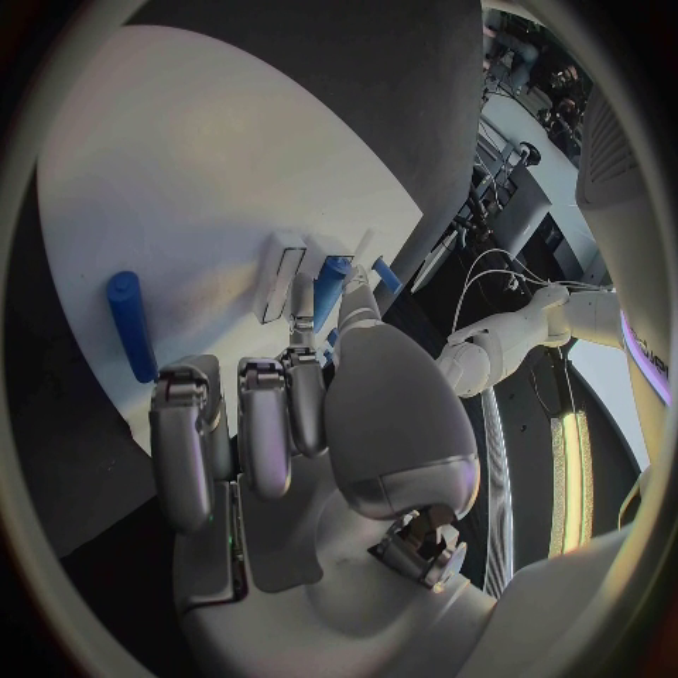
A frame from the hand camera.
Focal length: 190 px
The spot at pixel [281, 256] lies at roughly 11cm from the camera.
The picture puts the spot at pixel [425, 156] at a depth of 16cm.
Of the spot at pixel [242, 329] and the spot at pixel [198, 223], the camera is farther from the spot at pixel [242, 329].
